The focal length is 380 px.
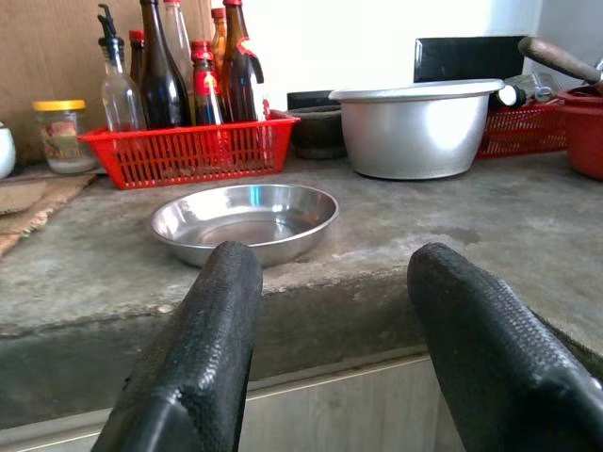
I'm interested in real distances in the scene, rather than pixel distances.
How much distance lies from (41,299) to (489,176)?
0.517m

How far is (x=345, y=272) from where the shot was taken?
281 mm

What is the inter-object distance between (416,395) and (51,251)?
0.350 meters

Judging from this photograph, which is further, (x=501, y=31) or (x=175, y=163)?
(x=501, y=31)

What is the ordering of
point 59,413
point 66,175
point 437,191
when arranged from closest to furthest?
point 59,413, point 437,191, point 66,175

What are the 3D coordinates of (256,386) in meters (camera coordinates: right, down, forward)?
(-0.033, 0.124, 0.288)

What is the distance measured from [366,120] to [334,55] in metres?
0.336

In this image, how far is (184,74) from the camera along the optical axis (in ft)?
1.862

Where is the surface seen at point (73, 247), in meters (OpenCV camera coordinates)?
(-0.212, 0.023, 0.356)

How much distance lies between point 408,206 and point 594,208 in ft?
0.593

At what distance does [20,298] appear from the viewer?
26.9cm

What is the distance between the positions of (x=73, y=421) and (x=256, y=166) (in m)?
0.393

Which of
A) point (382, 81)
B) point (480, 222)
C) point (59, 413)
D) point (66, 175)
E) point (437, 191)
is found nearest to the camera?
point (59, 413)

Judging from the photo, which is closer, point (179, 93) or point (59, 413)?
point (59, 413)

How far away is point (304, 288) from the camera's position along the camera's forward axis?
0.881ft

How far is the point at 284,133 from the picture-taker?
55.3 centimetres

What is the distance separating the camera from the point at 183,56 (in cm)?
57.4

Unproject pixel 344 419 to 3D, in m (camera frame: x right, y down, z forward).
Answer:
(0.037, 0.165, 0.320)

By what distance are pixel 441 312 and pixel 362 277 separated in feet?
0.645

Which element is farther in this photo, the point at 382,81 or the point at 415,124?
the point at 382,81

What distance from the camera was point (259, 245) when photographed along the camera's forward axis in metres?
0.268

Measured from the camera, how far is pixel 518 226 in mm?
346

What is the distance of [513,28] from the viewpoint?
810 mm
